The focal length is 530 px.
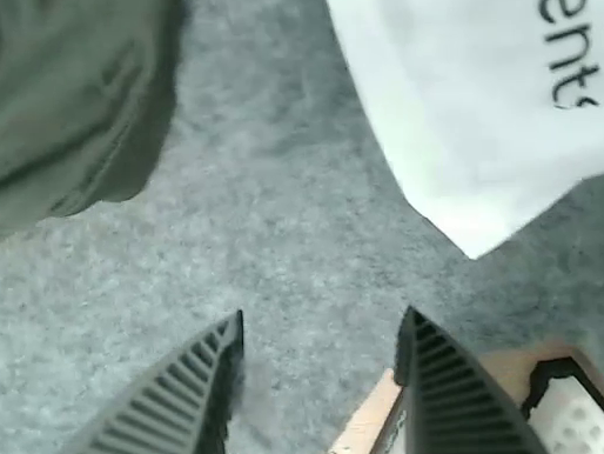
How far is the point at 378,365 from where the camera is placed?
0.21 m

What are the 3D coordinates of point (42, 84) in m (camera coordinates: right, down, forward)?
(-0.078, -0.043, 0.160)

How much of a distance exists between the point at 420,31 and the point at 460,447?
5.01 inches

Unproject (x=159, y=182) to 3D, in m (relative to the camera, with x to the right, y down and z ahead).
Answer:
(-0.054, -0.017, 0.199)

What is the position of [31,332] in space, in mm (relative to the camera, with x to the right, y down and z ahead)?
(-114, 44, 220)

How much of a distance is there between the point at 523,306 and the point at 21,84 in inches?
7.46

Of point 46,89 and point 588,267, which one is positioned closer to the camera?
point 46,89

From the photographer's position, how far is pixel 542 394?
0.22 m

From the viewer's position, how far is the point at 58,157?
0.546ft

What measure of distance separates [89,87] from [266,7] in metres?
0.06

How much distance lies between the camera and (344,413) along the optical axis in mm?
222

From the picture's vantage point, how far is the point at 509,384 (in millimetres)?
229

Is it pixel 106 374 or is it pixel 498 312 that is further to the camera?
pixel 106 374

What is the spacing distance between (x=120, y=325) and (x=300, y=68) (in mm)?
126

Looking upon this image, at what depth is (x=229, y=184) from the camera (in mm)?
198

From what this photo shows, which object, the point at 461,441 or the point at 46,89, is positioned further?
the point at 46,89

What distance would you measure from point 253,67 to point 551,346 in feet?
0.51

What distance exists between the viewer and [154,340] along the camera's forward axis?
22.0 centimetres

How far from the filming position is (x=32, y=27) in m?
0.16

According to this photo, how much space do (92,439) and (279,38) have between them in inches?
5.57

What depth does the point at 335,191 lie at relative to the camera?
19.7 centimetres

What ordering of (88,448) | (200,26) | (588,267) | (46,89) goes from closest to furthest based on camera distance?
(88,448), (46,89), (200,26), (588,267)

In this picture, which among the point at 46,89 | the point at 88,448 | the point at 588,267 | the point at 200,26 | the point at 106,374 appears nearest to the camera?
the point at 88,448
